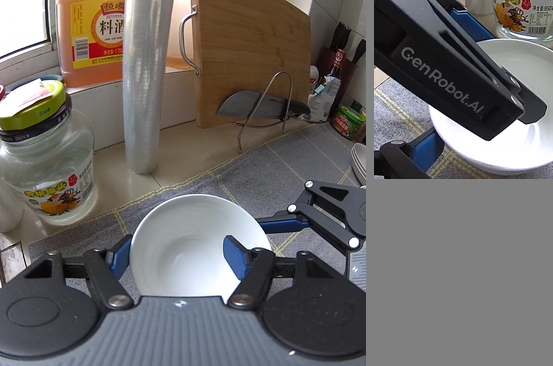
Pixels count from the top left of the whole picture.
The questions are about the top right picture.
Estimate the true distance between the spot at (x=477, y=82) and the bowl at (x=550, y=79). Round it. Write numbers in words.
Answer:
ten centimetres
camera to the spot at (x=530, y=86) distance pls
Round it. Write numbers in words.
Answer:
seventeen centimetres
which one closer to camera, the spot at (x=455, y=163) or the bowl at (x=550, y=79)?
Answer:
the bowl at (x=550, y=79)
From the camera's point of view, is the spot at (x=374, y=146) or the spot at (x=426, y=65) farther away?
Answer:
the spot at (x=374, y=146)
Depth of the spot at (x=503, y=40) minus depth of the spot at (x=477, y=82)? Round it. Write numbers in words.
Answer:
ten centimetres
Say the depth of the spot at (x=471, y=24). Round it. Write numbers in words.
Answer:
seventeen centimetres
